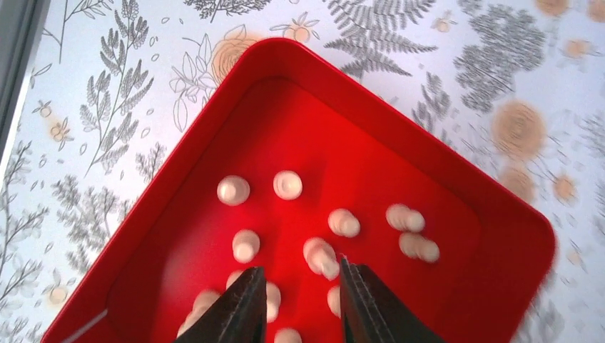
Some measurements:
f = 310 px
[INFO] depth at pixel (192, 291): 183 millimeters
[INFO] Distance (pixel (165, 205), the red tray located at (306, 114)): 101 millimeters
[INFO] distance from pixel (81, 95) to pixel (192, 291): 137 millimeters
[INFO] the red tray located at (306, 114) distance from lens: 194 millimeters
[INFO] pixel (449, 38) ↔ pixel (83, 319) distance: 276 millimeters
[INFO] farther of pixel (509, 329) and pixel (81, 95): pixel (81, 95)
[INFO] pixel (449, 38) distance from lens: 213 millimeters
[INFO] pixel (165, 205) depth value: 177 millimeters
